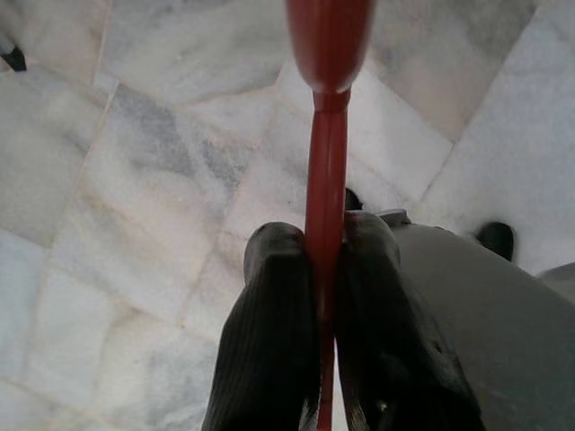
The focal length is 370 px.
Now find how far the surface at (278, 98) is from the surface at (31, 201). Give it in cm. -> 48.7
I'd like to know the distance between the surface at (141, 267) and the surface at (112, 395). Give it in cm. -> 26.0
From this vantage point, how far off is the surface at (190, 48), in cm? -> 60.5
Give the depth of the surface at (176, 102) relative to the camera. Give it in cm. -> 61.6
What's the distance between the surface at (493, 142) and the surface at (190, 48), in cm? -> 52.5
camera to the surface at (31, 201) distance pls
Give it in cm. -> 65.9
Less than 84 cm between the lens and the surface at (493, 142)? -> Yes
